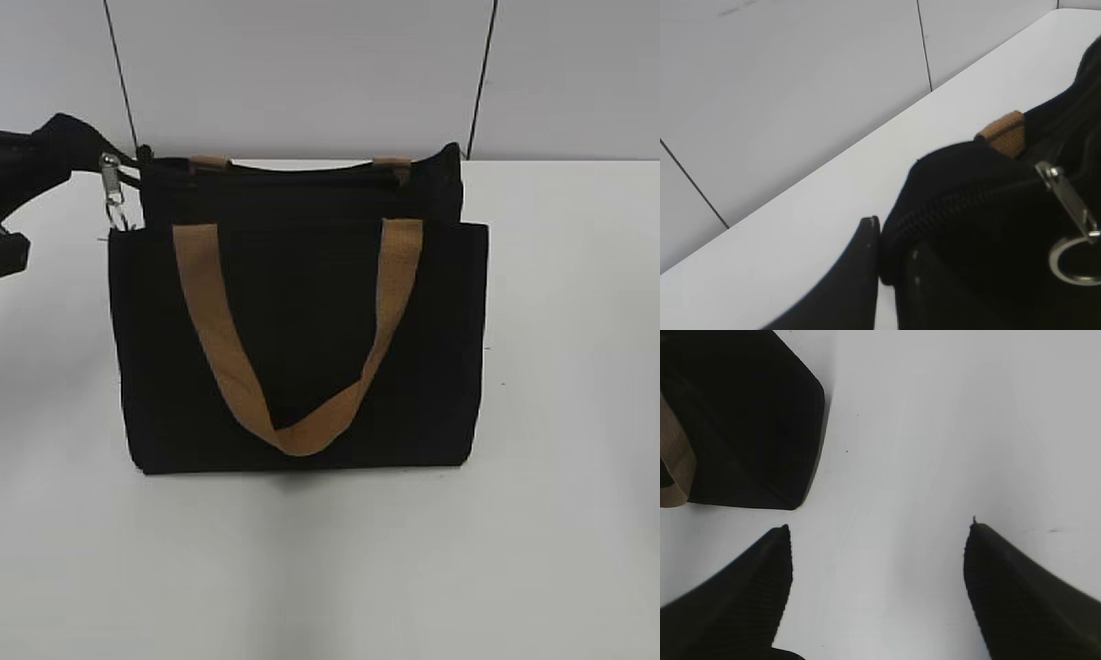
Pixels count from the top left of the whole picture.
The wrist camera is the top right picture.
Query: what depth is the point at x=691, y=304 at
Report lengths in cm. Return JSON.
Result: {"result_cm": 30.0}
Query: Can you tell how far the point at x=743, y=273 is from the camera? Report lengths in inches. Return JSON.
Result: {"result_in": 12.3}
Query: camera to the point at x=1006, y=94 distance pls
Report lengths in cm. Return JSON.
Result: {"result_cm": 44.4}
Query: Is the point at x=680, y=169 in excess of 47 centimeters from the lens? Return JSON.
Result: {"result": false}
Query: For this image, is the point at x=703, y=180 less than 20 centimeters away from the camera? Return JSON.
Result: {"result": false}
